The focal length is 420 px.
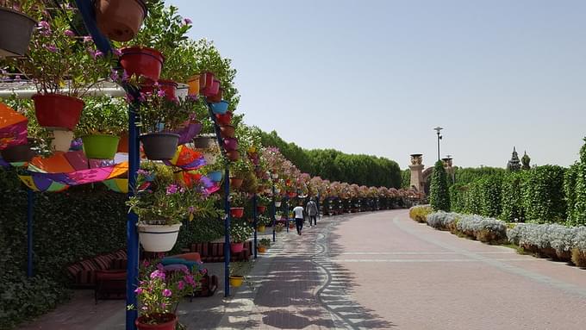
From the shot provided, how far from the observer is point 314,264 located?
11.9 m

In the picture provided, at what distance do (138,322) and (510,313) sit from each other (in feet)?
19.4

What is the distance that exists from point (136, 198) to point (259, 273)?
747 centimetres

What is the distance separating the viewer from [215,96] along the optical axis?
6.58m

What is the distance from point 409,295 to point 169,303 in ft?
18.1

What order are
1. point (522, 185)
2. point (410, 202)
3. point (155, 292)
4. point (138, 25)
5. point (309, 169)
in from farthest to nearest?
point (410, 202) → point (309, 169) → point (522, 185) → point (155, 292) → point (138, 25)

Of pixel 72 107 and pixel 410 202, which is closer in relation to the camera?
pixel 72 107

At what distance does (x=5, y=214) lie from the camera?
25.8 ft

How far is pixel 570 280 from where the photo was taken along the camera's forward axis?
9.45m

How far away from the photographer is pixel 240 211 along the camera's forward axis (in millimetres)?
11586

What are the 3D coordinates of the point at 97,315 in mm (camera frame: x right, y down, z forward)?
(-3275, 2531, 7043)

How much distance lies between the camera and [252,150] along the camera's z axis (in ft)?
39.3

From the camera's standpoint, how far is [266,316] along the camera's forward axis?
6.70 m

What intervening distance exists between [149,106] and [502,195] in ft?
65.6

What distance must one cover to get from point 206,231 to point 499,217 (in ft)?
46.7

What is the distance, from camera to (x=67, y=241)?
9.50 m

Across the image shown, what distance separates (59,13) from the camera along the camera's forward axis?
10.6 feet

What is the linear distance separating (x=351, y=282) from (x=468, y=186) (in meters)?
18.8

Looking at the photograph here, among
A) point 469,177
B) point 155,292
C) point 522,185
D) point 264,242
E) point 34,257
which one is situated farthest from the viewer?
point 469,177

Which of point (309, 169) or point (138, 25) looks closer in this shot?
point (138, 25)

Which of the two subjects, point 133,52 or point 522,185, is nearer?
point 133,52

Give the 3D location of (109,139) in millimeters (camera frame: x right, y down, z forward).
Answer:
(-1622, -228, 3701)

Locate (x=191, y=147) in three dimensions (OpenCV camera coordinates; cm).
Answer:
(-199, -34, 826)
